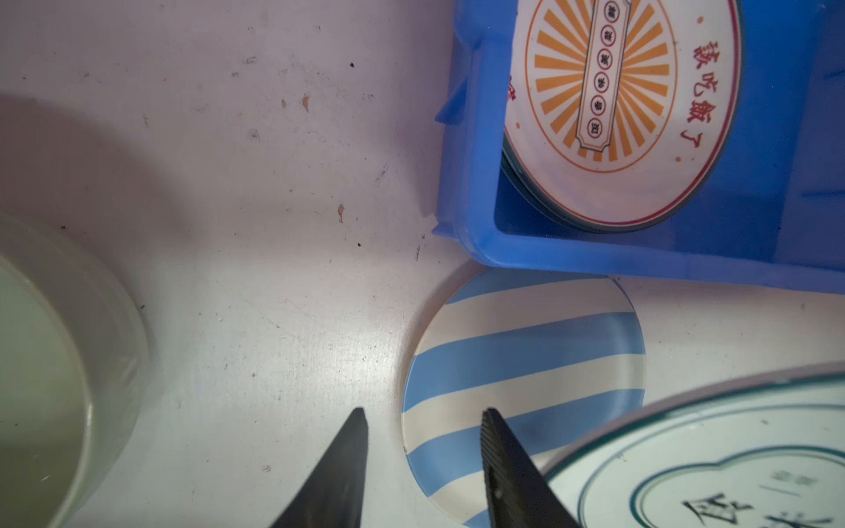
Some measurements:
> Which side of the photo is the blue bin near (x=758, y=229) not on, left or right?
left
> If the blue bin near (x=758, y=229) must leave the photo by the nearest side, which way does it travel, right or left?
right
